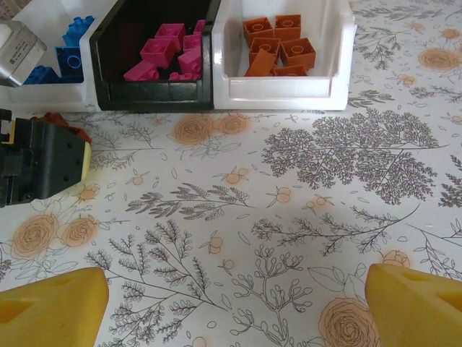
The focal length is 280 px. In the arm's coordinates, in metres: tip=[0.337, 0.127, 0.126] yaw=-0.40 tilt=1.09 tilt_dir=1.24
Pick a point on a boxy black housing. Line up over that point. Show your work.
Boxy black housing: pixel (43, 160)
Where the gripper would land: (259, 331)
Error right in the picture ≈ -0.151 m
Error up in the picture ≈ 0.108 m
Picture right, in the arm's axes = (cos(yaw), sin(yaw)) = (cos(-0.40), sin(-0.40)) = (0.921, -0.389)
Picture up, in the arm's axes = (-sin(yaw), cos(yaw)) = (0.389, 0.921)
Move = error right × picture right + error up × picture up = -0.151 × (0.921, -0.389) + 0.108 × (0.389, 0.921) = (-0.097, 0.158) m
Goal = tip + move = (0.337, 0.127) + (-0.097, 0.158) = (0.240, 0.285) m
Length of the move = √((-0.097)² + 0.158²) = 0.185 m
Lined up already (within 0.02 m)? 0.185 ≥ 0.02, so no
